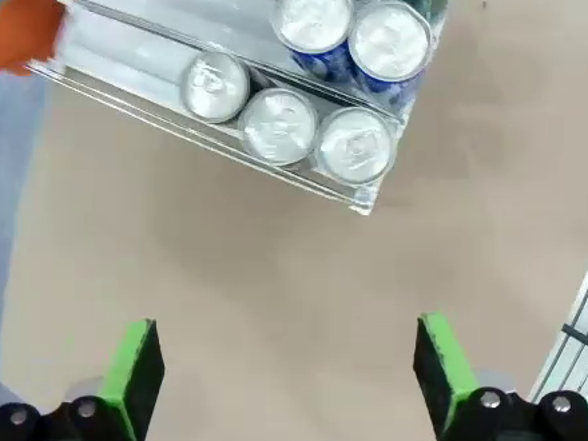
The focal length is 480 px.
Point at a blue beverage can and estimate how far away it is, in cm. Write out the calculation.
Location: (312, 18)
Endpoints: (274, 28), (349, 28)
Apparent span = 349 − 274 = 75 px
Real span ≈ 4.8 cm
Depth = focal length × real span / apparent span = 480 × 4.8 / 75 = 30.7 cm
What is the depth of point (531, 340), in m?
0.412
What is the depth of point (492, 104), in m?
0.412
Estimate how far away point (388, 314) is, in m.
0.439
